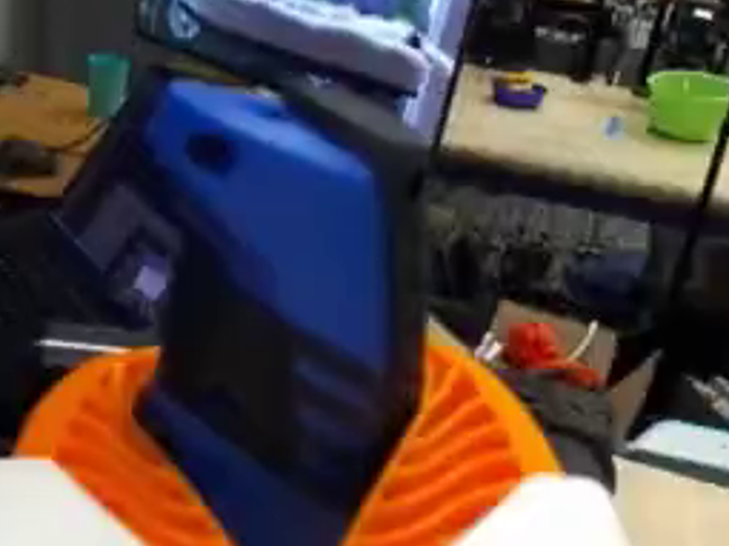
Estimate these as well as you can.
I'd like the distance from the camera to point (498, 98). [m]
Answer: The depth of point (498, 98) is 2.43 metres.
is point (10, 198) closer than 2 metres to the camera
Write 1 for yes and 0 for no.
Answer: 1
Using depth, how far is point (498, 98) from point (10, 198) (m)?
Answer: Point (498, 98) and point (10, 198) sit about 1.27 metres from each other.
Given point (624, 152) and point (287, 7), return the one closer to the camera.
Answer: In this photo, of point (624, 152) and point (287, 7), the one closer to the camera is point (287, 7).
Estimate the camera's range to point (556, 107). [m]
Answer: From where the picture was taken, point (556, 107) is about 2.50 metres away.
